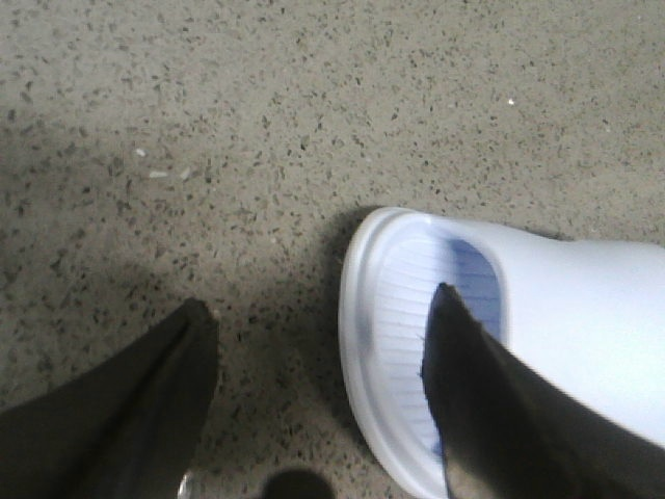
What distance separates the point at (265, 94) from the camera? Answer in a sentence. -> It's about 181 mm away.
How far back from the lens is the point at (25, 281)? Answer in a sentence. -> It's 134 mm away.
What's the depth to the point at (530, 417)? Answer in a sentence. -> It's about 77 mm away.
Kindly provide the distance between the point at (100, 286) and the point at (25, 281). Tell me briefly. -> Approximately 18 mm.
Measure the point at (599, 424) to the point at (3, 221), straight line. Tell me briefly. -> Approximately 141 mm.
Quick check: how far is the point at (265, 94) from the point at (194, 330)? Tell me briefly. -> Roughly 106 mm in a straight line.
